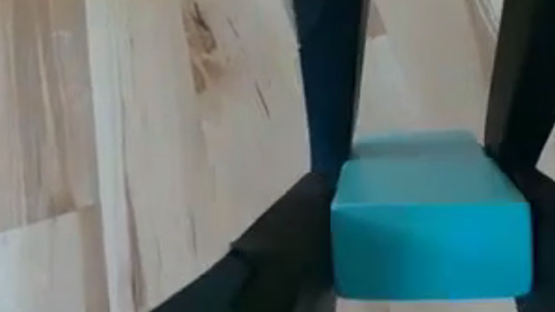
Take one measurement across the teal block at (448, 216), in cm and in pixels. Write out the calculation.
Actual size ≈ 2.9 cm
Opposite edges: (331, 216), (529, 216)
Apparent size = 529 - 331 = 198 px
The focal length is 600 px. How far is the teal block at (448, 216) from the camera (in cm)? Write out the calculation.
Distance = focal length · actual size / apparent size = 600 · 2.9 / 198 = 8.8 cm
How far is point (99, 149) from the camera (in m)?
0.250
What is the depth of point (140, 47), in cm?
27.6
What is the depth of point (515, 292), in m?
0.086
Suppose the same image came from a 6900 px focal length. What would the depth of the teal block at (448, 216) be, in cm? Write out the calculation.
Distance = focal length · actual size / apparent size = 6900 · 2.9 / 198 = 101.1 cm
